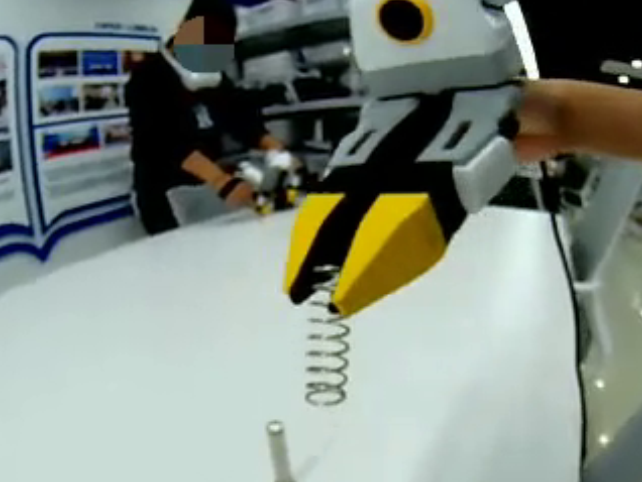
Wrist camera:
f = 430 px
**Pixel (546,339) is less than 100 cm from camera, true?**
yes

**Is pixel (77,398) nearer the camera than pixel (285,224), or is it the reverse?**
Pixel (77,398), it seems.

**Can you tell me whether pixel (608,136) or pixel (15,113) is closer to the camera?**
That's pixel (608,136).

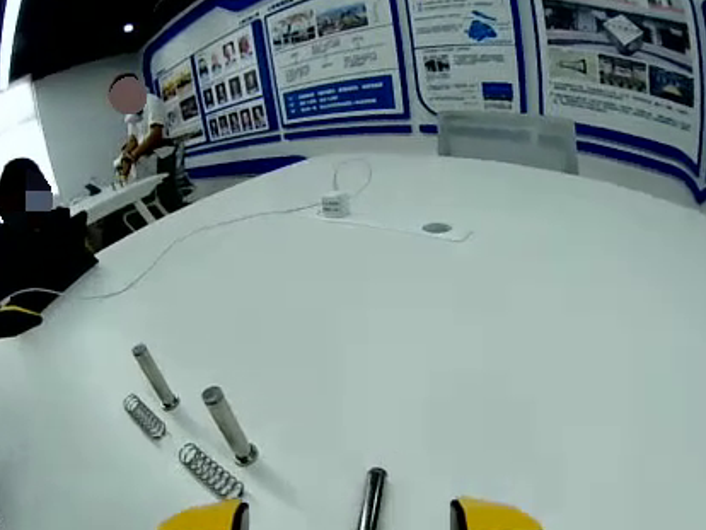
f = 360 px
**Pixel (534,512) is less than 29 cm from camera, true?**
yes

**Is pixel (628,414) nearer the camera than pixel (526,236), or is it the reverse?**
Pixel (628,414), it seems.

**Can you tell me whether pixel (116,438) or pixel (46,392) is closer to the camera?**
That's pixel (116,438).

